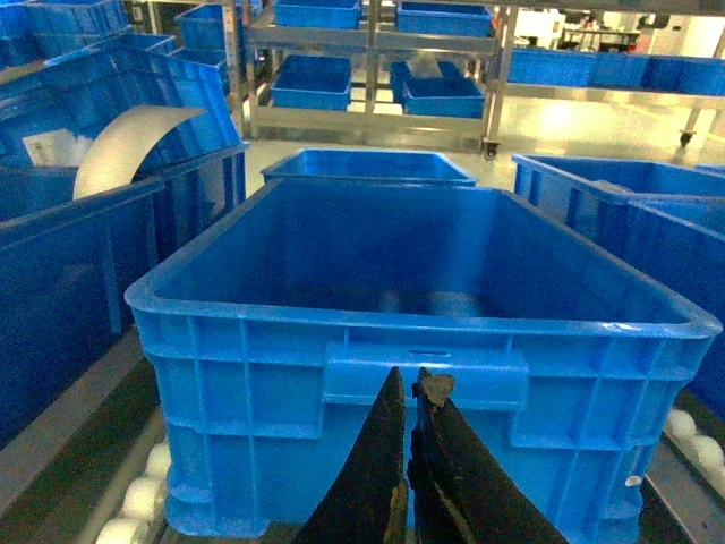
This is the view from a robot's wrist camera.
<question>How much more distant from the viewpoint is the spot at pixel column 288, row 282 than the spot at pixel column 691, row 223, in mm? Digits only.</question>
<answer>176</answer>
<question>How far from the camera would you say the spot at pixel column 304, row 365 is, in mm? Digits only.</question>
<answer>233</answer>
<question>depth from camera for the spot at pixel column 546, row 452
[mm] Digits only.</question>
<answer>267</answer>
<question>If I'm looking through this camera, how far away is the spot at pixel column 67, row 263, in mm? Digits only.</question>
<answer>414</answer>
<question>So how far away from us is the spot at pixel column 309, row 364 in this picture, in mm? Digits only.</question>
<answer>233</answer>
